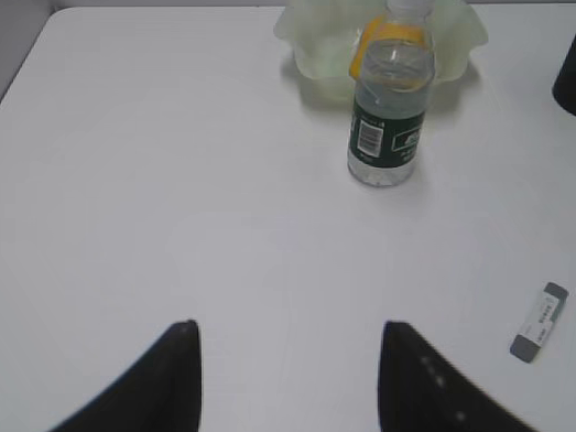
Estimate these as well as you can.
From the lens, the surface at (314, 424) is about 13.4 in away.
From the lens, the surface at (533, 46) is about 24.3 in away.
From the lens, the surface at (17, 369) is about 14.3 in away.
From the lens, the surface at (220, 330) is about 15.1 in away.
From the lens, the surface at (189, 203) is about 18.2 in away.
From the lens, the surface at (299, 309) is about 15.5 in away.
